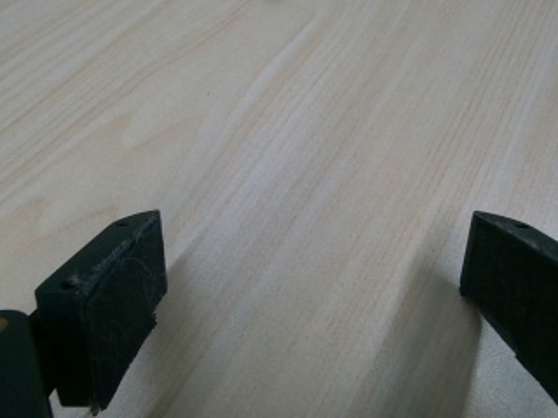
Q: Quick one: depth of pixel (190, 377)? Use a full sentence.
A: Seen from the camera, pixel (190, 377) lies at a depth of 9.4 cm.
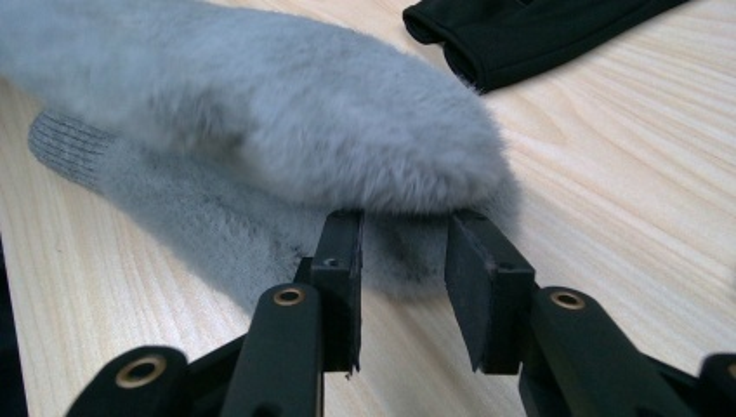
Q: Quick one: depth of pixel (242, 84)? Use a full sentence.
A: Seen from the camera, pixel (242, 84) lies at a depth of 10.0 cm.
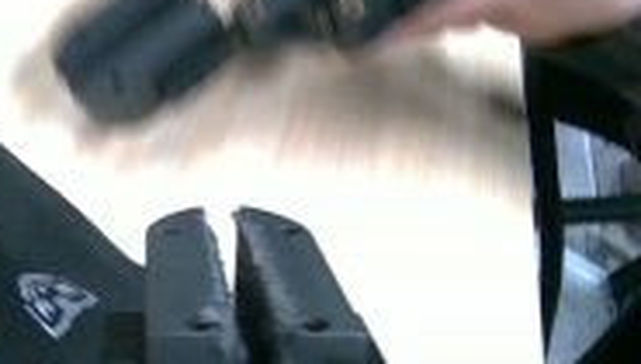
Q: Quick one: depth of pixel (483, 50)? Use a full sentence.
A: Seen from the camera, pixel (483, 50) lies at a depth of 37.4 cm.
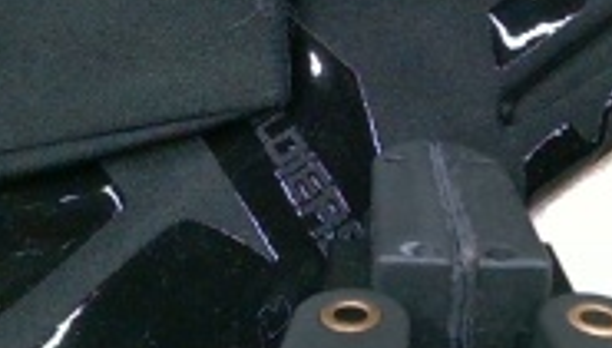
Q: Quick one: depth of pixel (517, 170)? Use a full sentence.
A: Seen from the camera, pixel (517, 170) lies at a depth of 10.9 cm.
